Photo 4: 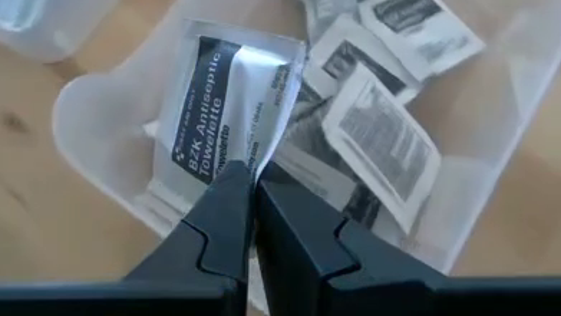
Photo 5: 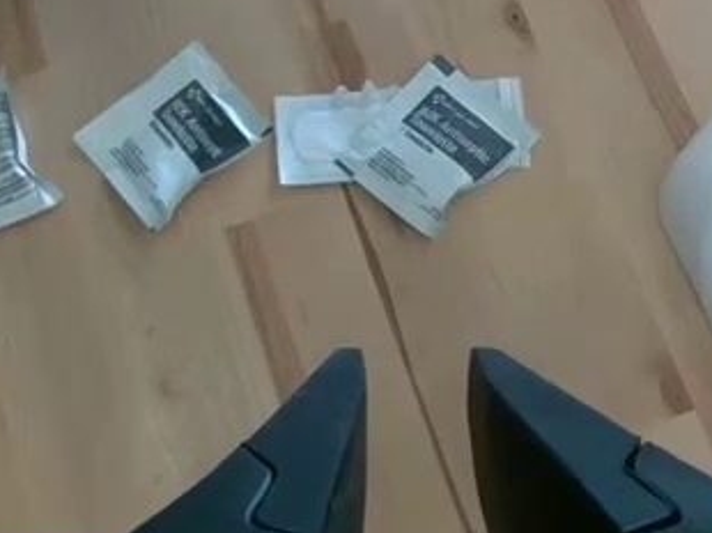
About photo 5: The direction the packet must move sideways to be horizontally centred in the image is right.
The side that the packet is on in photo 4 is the right.
